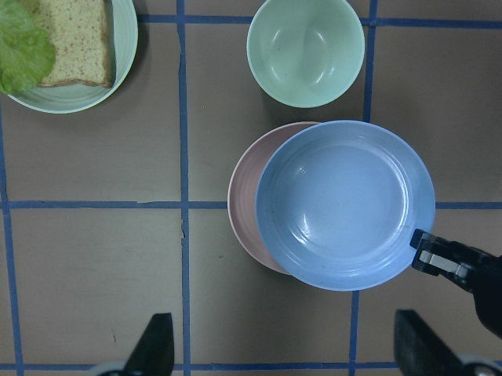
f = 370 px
1. Does the blue plate @ x=346, y=191 measure wider than 5 in? Yes or no?
Yes
2. The blue plate @ x=346, y=191 is the destination. Which way should the pink plate @ x=249, y=166 be pushed: left or right?
Right
